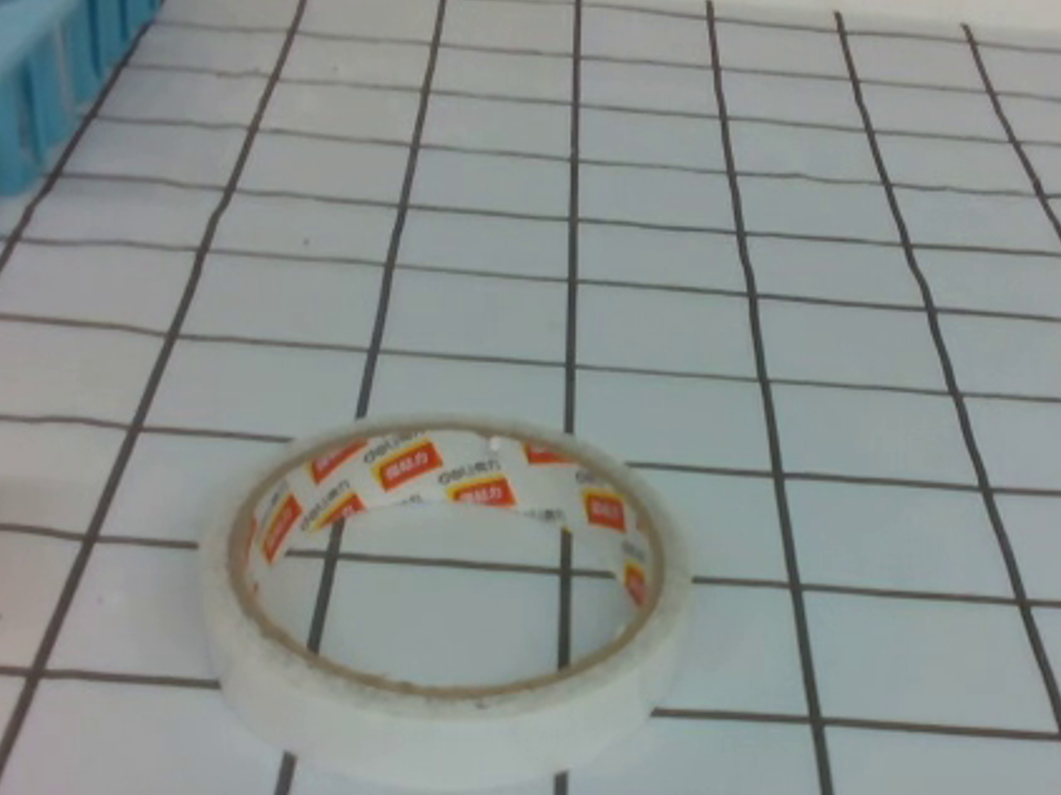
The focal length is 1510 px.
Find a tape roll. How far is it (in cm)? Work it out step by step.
Pixel: (365, 725)
Edge pixels: (204, 602), (690, 602)
Apparent size = 690 - 204 = 486 px
Actual size: about 9.2 cm
Depth = focal length * actual size / apparent size = 1510 * 9.2 / 486 = 28.6 cm
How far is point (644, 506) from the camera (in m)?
0.313
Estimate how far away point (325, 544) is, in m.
0.324
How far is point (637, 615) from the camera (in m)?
0.295
